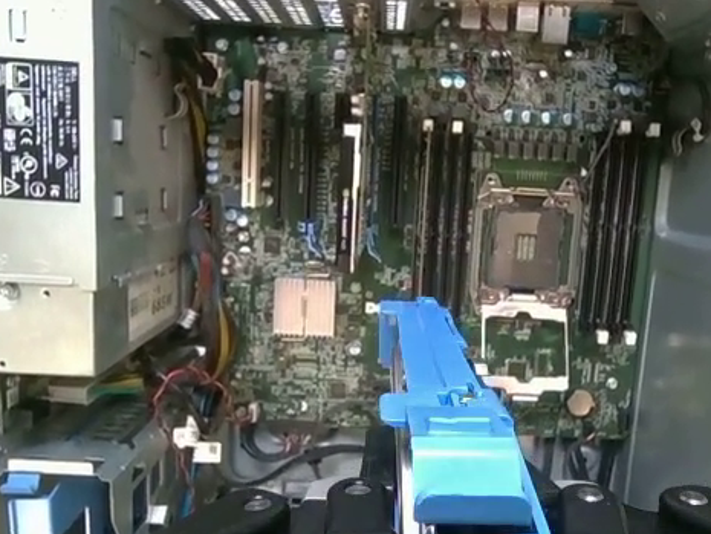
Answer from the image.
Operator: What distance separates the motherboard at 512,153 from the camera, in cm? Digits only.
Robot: 42.4
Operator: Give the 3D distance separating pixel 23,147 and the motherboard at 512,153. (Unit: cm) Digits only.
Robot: 29.9
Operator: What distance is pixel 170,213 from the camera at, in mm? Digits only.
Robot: 400
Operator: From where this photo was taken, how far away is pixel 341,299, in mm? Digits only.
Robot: 451
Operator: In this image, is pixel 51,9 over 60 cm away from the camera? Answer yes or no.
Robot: no
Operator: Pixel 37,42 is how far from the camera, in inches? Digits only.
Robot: 11.3
